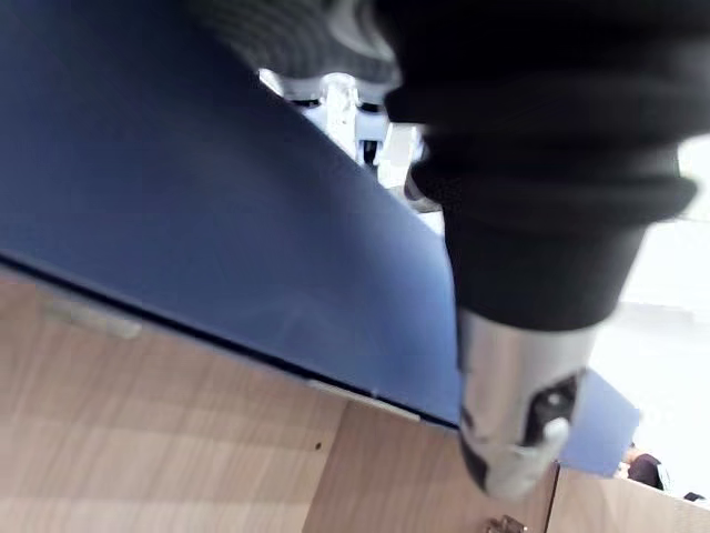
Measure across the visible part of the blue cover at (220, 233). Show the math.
Real size ≈ 5.0 cm
Edges: (184, 333), (272, 95)
Size in pixels = √((272 - 184)² + (333 - 95)²) = 254 px
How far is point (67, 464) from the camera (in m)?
0.31
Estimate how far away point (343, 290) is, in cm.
8.3
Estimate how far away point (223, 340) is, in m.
0.07
